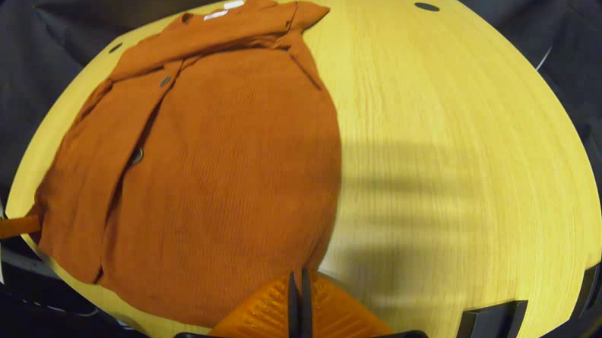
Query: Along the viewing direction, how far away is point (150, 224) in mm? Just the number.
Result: 177
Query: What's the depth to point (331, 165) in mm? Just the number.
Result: 192
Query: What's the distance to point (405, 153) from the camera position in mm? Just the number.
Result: 191
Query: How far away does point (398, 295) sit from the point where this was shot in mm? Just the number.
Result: 135
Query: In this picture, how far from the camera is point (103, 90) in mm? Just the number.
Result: 314
